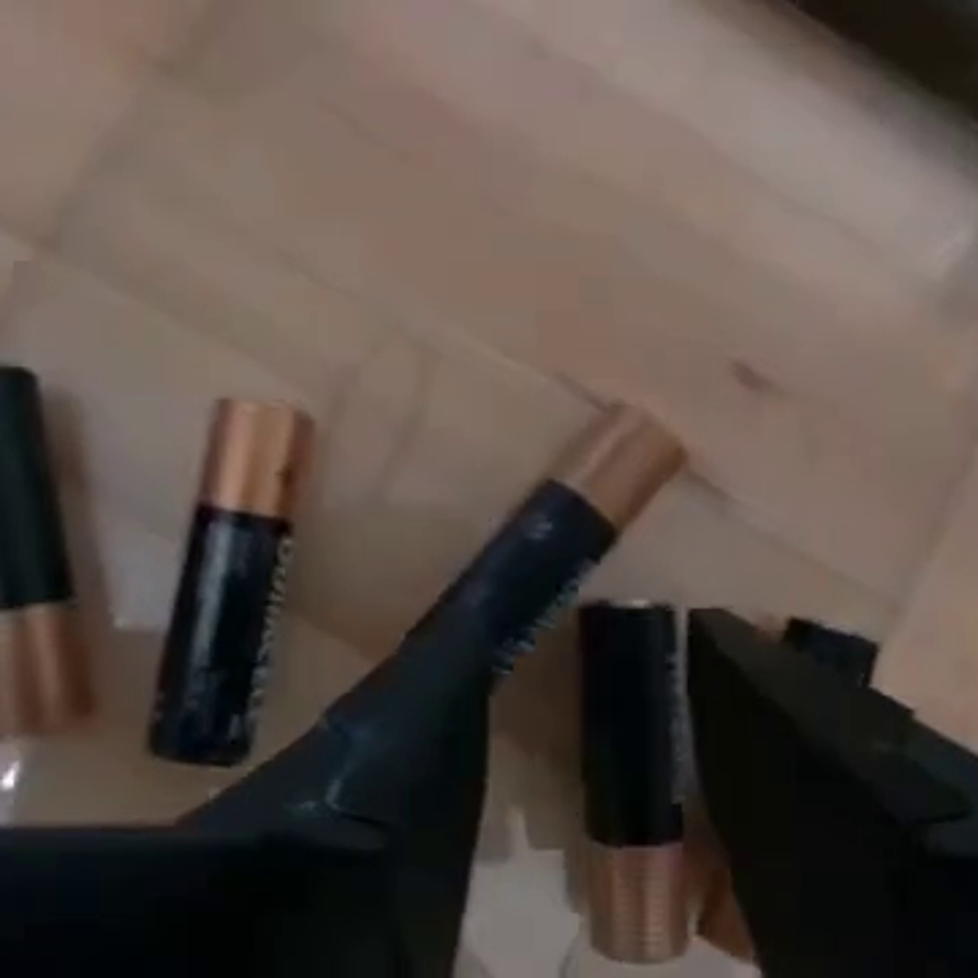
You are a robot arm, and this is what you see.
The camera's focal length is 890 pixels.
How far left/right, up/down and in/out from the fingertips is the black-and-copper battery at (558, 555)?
left by 0.2 centimeters; up by 0.6 centimeters; forward by 1.4 centimeters
